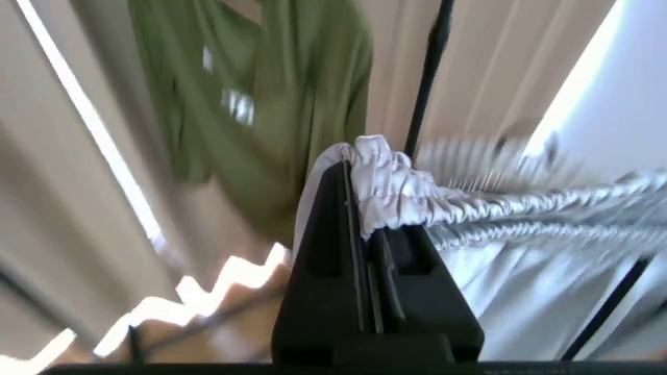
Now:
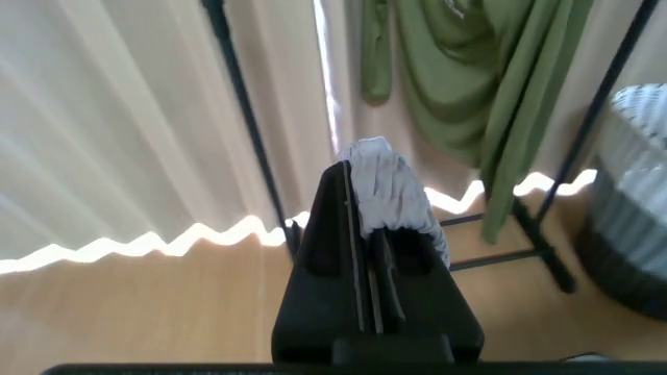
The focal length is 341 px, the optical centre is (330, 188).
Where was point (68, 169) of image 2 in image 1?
out of view
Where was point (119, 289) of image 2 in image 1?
out of view
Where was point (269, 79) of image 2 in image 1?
[37, 186]
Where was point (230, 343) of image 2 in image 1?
out of view
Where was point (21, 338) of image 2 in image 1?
out of view
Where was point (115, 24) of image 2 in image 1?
out of view
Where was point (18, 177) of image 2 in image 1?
out of view
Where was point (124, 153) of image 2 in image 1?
out of view
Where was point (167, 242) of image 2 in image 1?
out of view
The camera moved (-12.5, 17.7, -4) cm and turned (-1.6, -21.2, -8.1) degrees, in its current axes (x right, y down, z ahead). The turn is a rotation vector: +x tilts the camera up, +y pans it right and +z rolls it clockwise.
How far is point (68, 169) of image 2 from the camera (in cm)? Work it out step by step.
In image 1: out of view, so can't triangulate
Depth ≈ 91.5 cm
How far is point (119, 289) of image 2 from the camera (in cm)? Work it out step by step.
In image 1: out of view, so can't triangulate
Depth ≈ 116.6 cm
